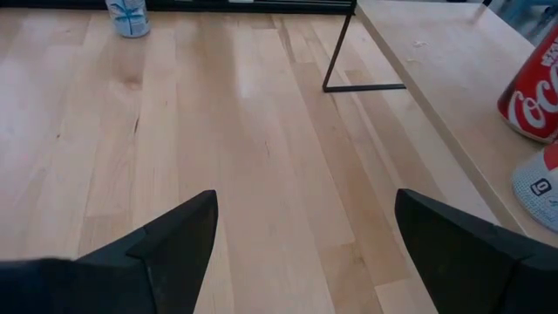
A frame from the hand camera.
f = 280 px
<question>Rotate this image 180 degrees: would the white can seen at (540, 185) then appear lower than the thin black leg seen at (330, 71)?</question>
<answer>no</answer>
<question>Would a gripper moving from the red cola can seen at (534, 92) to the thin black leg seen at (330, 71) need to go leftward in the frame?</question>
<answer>yes</answer>
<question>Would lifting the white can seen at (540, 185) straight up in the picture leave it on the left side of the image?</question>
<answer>no</answer>
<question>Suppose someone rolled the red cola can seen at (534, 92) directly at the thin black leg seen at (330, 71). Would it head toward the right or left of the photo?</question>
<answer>left</answer>
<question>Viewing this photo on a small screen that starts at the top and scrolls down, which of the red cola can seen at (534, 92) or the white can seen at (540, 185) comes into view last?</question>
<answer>the white can</answer>
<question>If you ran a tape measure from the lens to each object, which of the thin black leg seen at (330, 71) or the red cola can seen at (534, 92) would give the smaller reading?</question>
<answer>the red cola can</answer>
